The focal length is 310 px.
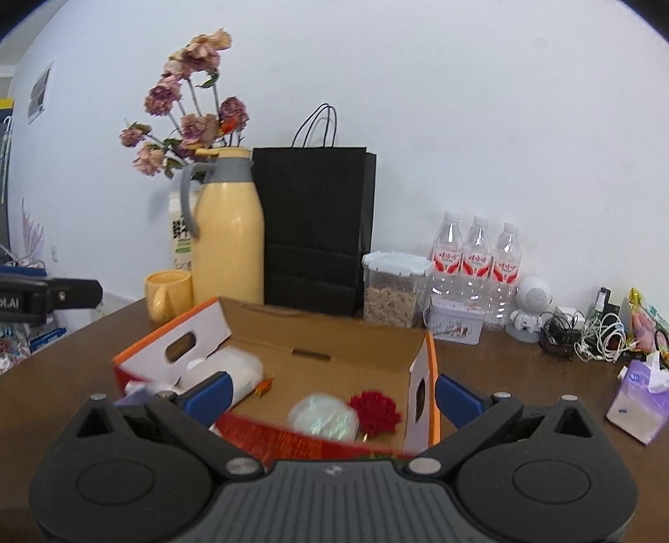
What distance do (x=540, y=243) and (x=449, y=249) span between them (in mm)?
218

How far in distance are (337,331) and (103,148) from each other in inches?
44.99

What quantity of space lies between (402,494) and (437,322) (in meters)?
0.52

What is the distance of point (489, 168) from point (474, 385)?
0.43 meters

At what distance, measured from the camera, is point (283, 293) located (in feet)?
2.10

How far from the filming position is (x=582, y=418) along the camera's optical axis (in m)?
0.06

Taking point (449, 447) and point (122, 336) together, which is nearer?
point (449, 447)

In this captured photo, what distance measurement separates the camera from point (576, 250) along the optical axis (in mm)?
526

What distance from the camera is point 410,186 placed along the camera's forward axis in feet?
1.99

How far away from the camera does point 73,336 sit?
42.4cm

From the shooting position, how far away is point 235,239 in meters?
0.50

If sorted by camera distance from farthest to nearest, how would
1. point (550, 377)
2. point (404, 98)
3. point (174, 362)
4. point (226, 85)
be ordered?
point (226, 85) → point (404, 98) → point (550, 377) → point (174, 362)

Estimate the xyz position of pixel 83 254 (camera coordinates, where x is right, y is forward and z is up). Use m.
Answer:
(-1.097, 1.025, 0.208)

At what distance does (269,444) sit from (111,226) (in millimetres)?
1100

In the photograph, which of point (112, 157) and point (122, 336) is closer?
point (122, 336)

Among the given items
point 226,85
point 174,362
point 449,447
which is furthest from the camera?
point 226,85

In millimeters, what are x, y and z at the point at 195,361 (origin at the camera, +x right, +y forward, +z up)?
(-192, 395, -82)

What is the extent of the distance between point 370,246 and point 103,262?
105.6cm

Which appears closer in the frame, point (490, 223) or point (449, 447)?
point (449, 447)

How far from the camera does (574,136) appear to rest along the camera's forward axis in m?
0.45

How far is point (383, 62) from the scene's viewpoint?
1.721 ft

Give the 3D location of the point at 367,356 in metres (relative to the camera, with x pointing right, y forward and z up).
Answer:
(0.047, 0.441, -0.079)

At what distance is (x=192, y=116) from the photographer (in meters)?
0.47
